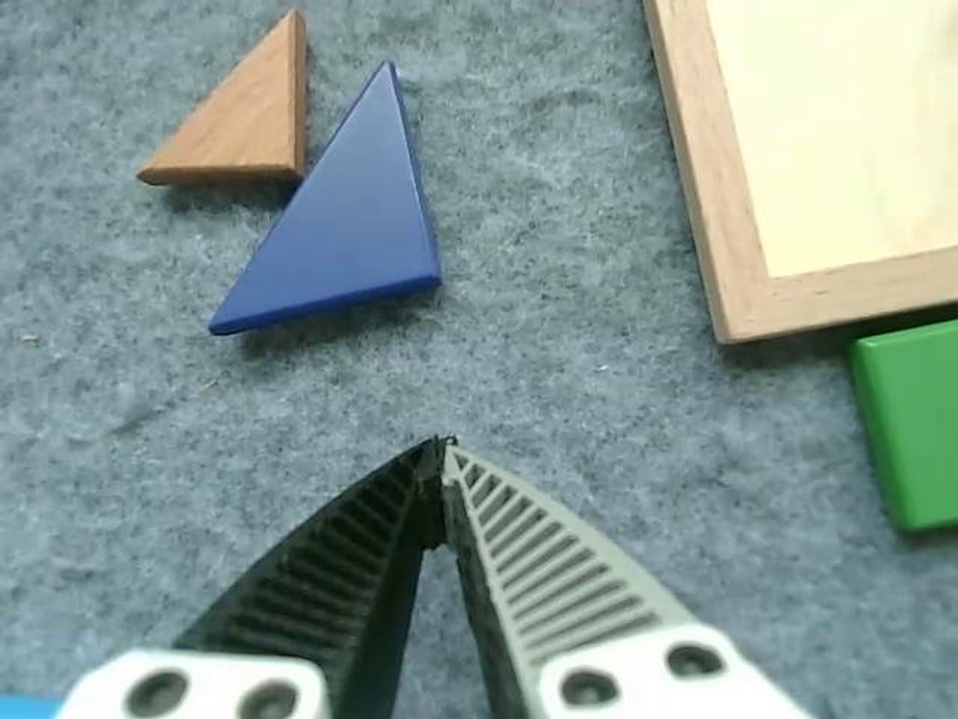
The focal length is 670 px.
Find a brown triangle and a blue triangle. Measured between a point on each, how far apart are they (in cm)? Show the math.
Brown triangle: pixel (244, 134), depth ~ 13.7 cm
Blue triangle: pixel (351, 240), depth ~ 13.3 cm
Offset in the image plane ~ 3.1 cm
Depth offset = 13.7 - 13.3 = 0.4 cm
Distance = sqrt(offset in the image plane**2 + depth offset**2) = sqrt(3.1**2 + 0.4**2) = 3.1 cm
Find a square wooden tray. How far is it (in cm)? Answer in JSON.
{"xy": [813, 108], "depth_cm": 13.2}
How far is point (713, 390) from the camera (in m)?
0.132
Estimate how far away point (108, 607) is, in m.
0.143
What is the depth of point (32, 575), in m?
0.145
